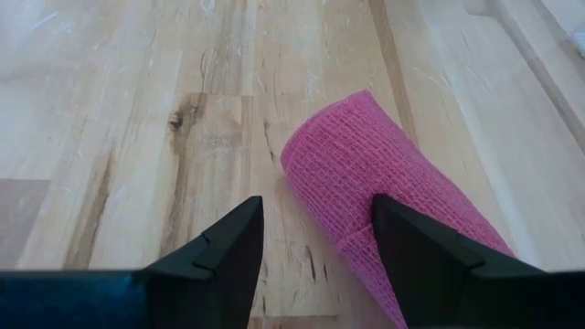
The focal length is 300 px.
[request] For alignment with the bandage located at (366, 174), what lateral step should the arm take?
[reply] Roughly 17 mm to the right.
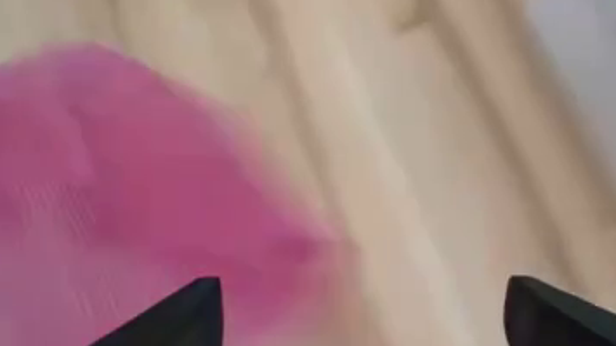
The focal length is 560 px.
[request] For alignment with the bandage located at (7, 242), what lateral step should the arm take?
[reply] Roughly 211 mm to the left.
